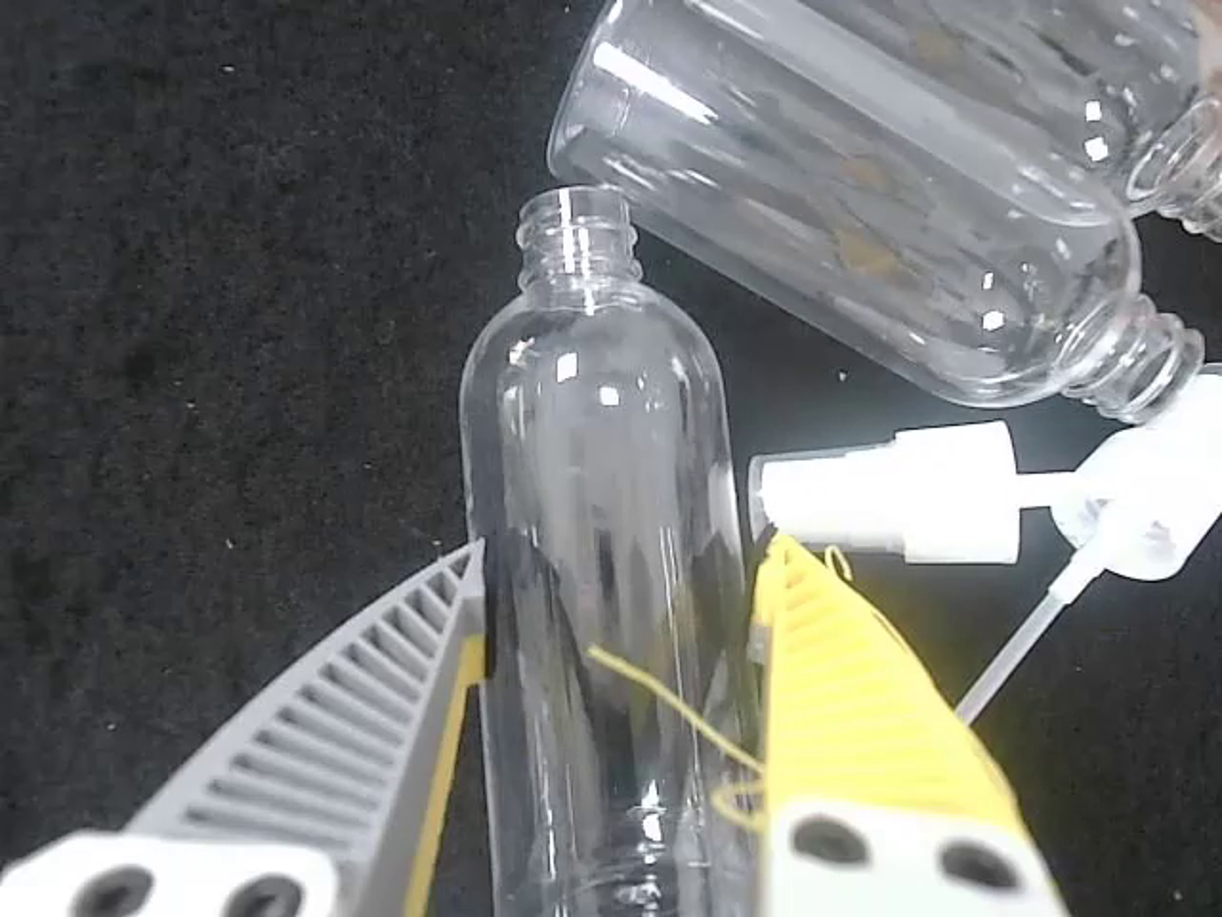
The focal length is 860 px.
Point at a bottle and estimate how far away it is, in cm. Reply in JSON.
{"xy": [774, 144], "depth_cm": 14.1}
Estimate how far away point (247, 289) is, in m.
0.162
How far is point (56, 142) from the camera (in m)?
0.163
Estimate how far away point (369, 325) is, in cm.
16.3
